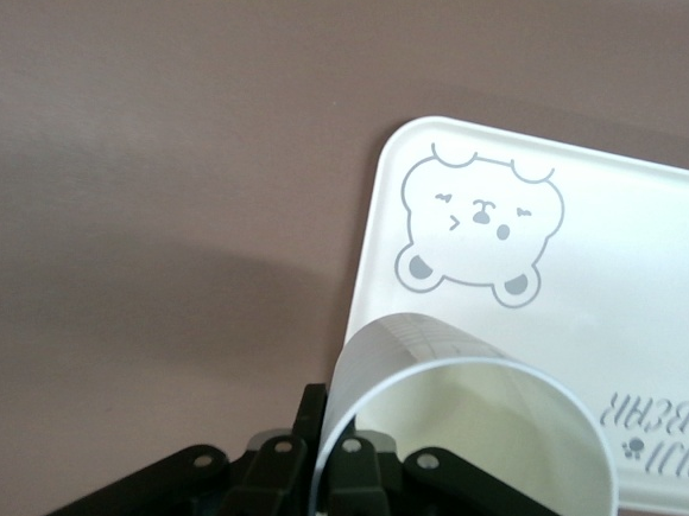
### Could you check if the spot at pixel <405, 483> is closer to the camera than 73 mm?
No

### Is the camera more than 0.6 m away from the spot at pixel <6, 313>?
No

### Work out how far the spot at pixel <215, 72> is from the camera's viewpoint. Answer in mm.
262

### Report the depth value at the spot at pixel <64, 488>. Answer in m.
0.29

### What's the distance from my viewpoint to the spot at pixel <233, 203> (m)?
0.27

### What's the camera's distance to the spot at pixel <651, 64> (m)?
0.28

